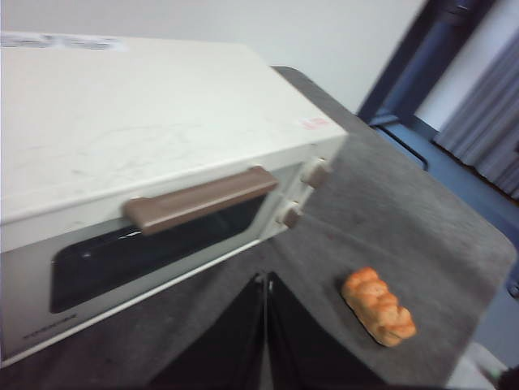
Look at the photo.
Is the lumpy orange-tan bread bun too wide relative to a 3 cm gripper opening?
Yes
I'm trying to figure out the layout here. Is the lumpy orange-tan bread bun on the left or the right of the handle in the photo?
right
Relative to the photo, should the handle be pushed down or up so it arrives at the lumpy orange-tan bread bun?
down
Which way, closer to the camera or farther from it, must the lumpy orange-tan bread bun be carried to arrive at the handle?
closer
